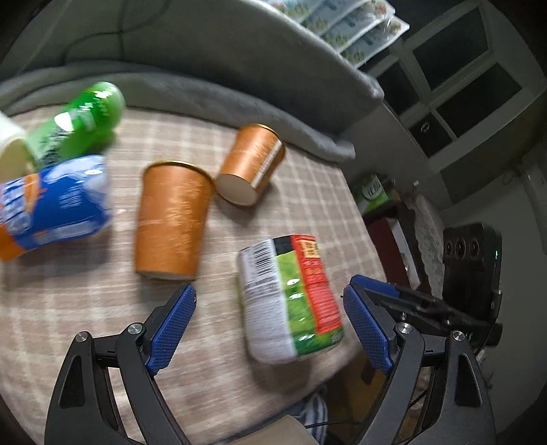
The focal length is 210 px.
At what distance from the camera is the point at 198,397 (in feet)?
0.431

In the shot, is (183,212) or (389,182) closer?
(183,212)

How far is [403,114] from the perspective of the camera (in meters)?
1.416

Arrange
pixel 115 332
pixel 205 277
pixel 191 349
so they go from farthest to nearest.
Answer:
pixel 205 277
pixel 191 349
pixel 115 332

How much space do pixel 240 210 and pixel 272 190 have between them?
6.9 cm

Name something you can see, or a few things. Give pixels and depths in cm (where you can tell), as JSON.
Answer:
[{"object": "orange cup", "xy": [171, 219], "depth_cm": 13.7}, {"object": "green container", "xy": [82, 120]}, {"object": "checked blanket", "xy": [85, 308]}, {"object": "white cup", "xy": [10, 151]}]

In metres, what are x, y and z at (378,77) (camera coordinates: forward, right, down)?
(1.036, 0.752, -1.041)

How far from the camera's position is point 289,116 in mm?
334

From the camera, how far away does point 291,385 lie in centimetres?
18.3

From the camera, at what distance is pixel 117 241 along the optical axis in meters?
0.154

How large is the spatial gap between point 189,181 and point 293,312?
12.4 centimetres

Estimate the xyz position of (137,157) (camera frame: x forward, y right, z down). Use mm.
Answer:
(197, -152, -80)

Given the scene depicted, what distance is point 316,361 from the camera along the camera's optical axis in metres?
0.215

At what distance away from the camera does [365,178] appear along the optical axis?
695 mm

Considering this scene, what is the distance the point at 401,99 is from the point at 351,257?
1.712 meters

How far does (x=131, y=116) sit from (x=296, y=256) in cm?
27.3

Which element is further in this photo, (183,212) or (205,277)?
(205,277)

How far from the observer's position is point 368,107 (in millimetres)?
383
